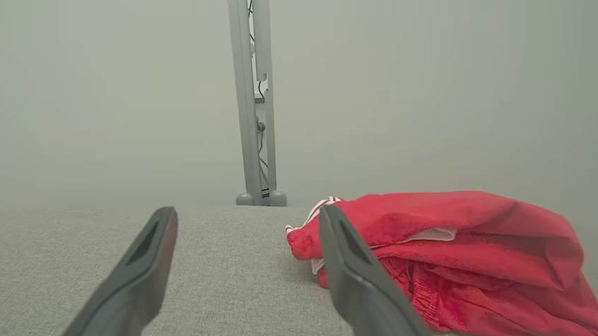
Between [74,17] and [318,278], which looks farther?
[74,17]

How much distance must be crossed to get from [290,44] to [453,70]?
30.0cm

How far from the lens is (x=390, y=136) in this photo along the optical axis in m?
0.730

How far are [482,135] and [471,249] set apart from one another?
0.519 metres

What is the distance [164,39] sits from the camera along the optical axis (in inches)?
25.20

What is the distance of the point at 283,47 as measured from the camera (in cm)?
65.6

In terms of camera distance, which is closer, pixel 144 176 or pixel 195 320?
pixel 195 320

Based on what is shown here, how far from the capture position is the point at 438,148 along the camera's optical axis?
2.422 feet

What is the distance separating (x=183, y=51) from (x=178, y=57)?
0.016 m

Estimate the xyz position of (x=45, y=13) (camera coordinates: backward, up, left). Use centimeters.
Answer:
(-60.8, 31.1, 50.2)

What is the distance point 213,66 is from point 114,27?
211 mm

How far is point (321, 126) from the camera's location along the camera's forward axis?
28.41 inches

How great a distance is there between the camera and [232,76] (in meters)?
0.675

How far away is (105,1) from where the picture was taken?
60.6 centimetres

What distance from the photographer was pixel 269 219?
42.6cm

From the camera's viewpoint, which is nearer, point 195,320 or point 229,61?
point 195,320

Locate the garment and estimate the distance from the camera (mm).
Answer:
(463,264), 269 mm

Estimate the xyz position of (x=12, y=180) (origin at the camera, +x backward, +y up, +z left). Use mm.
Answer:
(-767, -32, 715)
